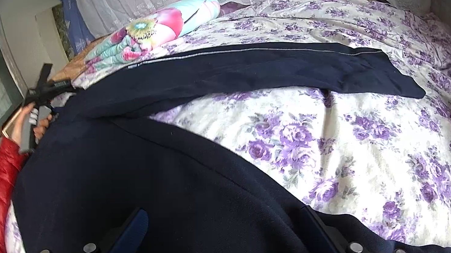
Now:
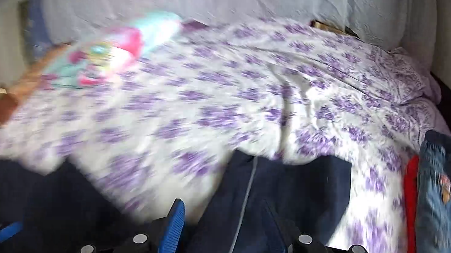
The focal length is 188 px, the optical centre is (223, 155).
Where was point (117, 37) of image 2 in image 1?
[157, 16]
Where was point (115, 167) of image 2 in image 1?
hidden
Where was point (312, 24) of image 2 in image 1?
out of view
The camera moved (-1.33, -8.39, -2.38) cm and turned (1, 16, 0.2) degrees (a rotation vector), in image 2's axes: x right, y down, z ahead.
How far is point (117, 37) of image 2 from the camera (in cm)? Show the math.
Match in image 1: (157, 16)
Lens distortion: too large to triangulate
Depth by eye ≈ 39.1 cm
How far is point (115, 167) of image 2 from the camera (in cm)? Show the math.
Match in image 1: hidden, so can't triangulate
Depth by eye ≈ 24.1 cm
